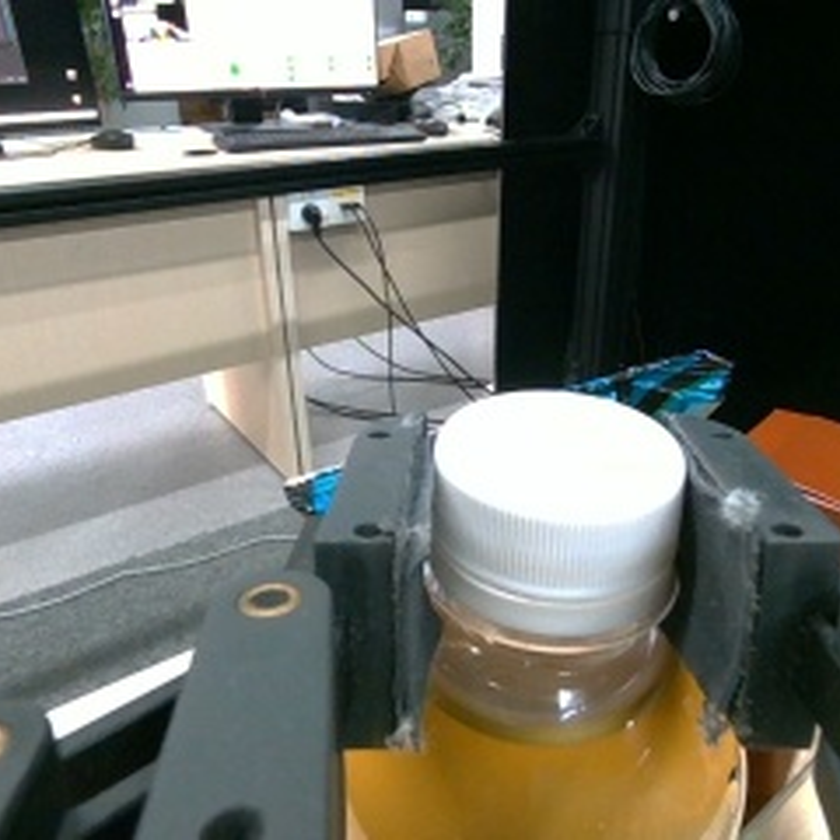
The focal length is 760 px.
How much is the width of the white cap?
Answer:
1.0 in
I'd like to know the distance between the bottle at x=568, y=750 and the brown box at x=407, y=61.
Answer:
81.1 in
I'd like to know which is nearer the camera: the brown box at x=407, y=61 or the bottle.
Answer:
the bottle
